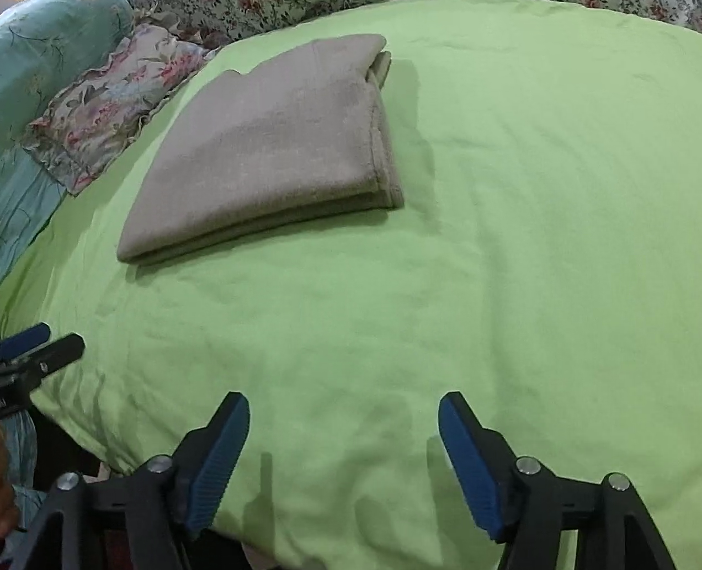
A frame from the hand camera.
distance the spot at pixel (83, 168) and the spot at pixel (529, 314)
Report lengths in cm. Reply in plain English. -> The Euclidean distance from the spot at pixel (83, 168) to the spot at pixel (529, 314) measures 77.9 centimetres.
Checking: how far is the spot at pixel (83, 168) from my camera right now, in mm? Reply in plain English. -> The spot at pixel (83, 168) is at a depth of 511 millimetres.
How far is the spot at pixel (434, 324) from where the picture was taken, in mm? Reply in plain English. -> The spot at pixel (434, 324) is at a depth of 163 millimetres.
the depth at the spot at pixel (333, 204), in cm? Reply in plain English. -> In this image, the depth of the spot at pixel (333, 204) is roughly 21.4 centimetres.
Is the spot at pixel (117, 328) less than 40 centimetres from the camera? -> yes
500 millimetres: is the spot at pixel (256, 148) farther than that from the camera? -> no
